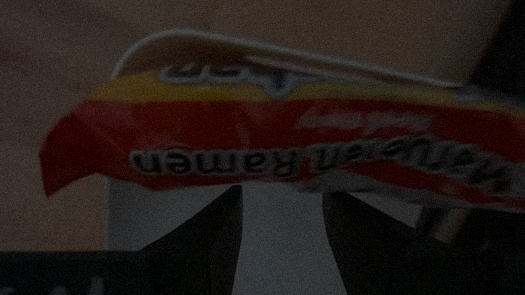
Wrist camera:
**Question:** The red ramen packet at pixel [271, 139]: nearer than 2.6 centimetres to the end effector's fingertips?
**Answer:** Nope

